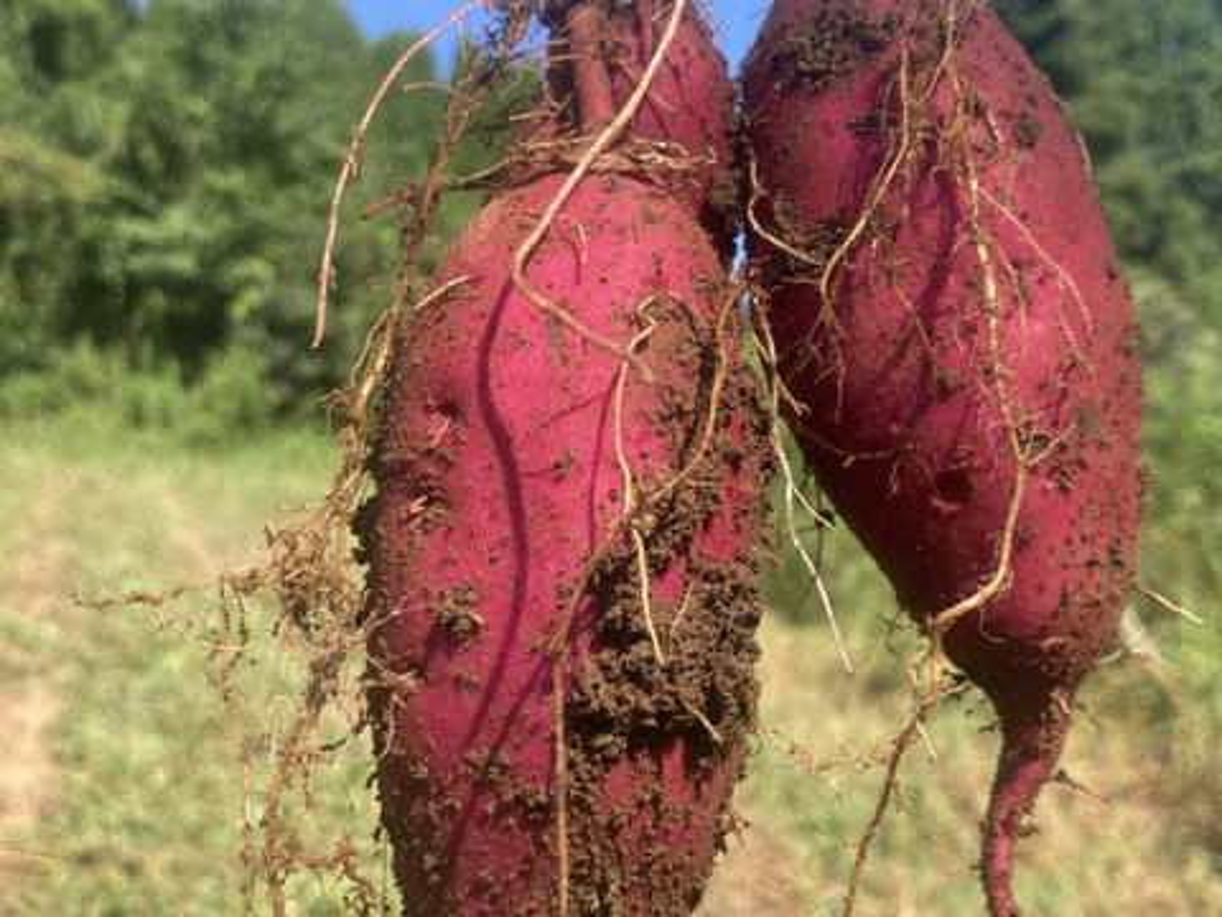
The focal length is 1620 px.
The range from the camera to the root at (787, 477) is 28cm.
A string stretched from the root at (787, 477) to the spot at pixel (556, 520) would measure 5cm.
The actual distance between the spot at pixel (637, 691) and the spot at pixel (576, 694) is close to 1cm.
